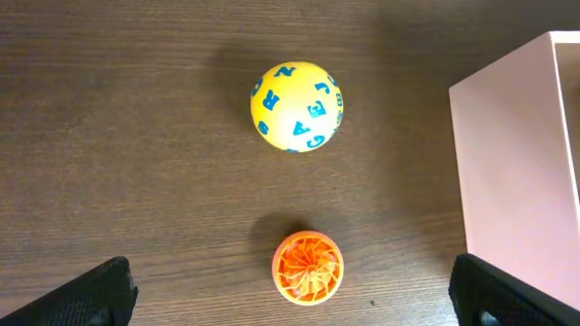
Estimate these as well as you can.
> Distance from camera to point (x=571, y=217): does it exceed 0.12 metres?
Yes
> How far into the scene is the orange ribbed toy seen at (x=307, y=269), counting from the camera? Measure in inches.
9.2 inches
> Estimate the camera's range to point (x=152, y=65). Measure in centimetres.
27.2 centimetres
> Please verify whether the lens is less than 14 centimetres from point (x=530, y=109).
No
